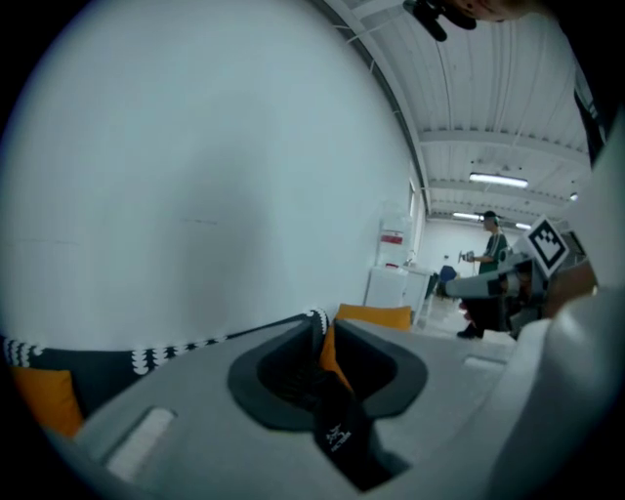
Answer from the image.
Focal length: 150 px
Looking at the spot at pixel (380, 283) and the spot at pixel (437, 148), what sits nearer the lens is the spot at pixel (380, 283).
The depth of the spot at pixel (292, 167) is fifty-five centimetres.
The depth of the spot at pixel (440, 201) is four hundred twelve centimetres.
